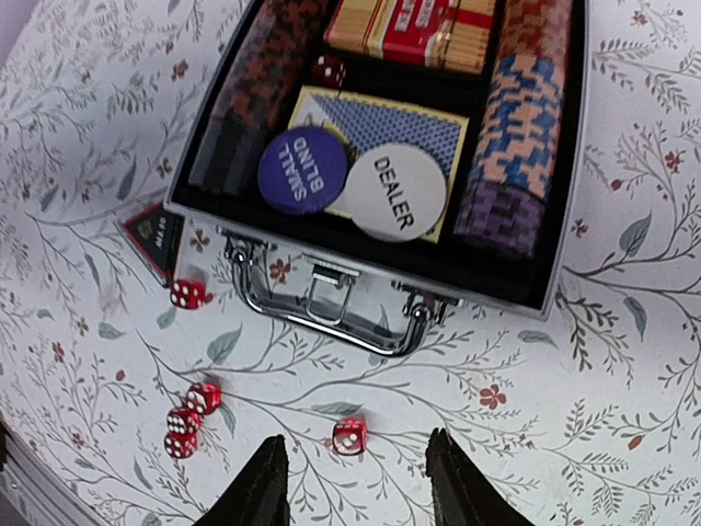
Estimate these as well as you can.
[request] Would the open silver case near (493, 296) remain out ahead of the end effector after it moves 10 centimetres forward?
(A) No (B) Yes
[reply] (A)
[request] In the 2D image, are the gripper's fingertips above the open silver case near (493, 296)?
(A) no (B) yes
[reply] (A)
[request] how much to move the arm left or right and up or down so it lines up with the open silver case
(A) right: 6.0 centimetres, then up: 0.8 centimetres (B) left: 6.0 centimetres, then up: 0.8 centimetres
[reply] (A)
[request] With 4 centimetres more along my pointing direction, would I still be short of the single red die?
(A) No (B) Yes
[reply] (B)
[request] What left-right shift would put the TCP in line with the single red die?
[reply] left: 0.2 centimetres
